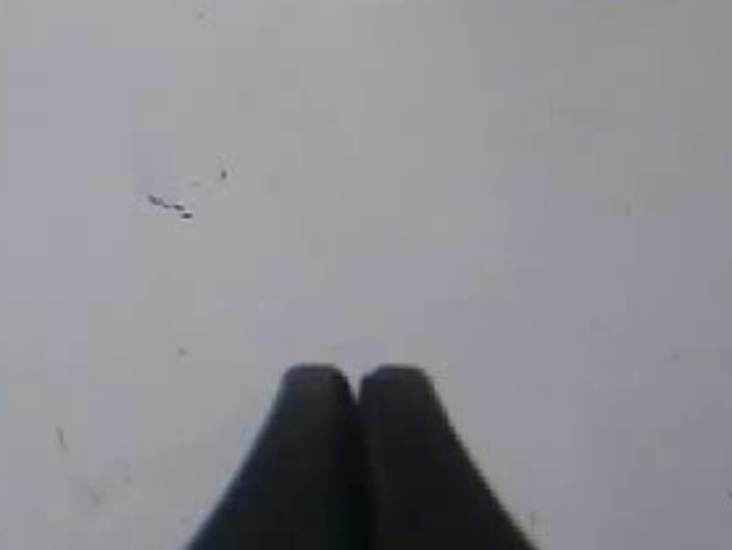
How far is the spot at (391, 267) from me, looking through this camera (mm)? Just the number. 304
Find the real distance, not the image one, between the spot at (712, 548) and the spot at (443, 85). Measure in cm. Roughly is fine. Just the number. 14
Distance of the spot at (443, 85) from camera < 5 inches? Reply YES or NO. NO.
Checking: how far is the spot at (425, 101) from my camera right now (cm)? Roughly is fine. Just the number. 34
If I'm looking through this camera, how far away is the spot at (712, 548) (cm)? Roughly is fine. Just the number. 25
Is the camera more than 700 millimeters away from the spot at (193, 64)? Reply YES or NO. NO.
